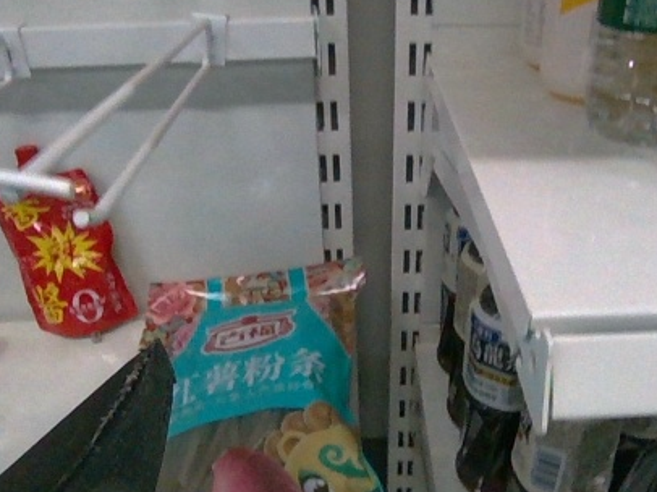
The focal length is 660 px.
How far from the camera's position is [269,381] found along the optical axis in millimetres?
484

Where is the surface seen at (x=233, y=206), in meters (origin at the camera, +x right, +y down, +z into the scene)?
(-0.084, -0.036, 0.593)

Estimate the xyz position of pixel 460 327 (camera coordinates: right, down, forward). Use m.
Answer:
(0.106, 0.065, 0.520)

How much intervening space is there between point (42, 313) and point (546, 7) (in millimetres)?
498

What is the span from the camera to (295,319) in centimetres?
55.0

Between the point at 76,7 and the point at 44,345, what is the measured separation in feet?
1.00

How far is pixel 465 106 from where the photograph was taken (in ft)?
1.35

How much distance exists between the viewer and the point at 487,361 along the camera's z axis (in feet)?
1.43

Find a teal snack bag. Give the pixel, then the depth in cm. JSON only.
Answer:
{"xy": [274, 453], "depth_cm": 43.0}

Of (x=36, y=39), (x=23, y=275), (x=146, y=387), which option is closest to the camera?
(x=146, y=387)

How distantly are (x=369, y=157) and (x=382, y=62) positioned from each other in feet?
0.29

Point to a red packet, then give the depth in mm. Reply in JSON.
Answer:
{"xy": [60, 254], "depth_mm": 590}

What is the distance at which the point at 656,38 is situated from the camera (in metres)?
0.31

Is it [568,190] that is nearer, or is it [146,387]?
[146,387]

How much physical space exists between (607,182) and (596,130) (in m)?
0.07

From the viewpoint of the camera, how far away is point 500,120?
38.8 cm

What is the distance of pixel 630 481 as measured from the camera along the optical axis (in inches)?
17.49

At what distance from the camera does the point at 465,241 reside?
20.58 inches

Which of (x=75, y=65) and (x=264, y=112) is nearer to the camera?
(x=75, y=65)
